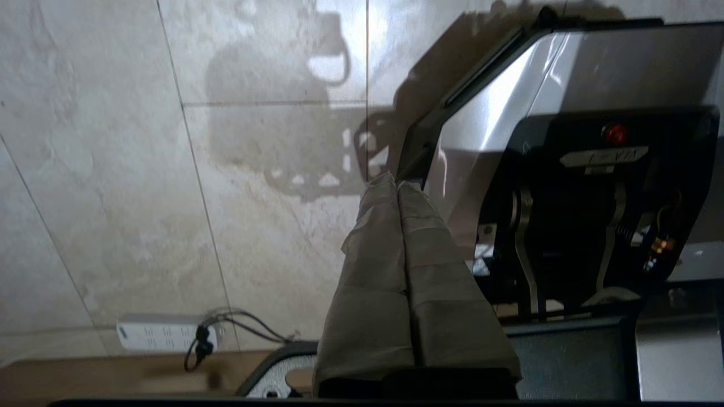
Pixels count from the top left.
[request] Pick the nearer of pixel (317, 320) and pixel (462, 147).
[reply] pixel (462, 147)
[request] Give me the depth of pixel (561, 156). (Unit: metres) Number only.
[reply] 0.487
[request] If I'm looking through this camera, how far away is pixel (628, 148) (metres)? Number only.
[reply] 0.487
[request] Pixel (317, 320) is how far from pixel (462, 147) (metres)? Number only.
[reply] 0.686
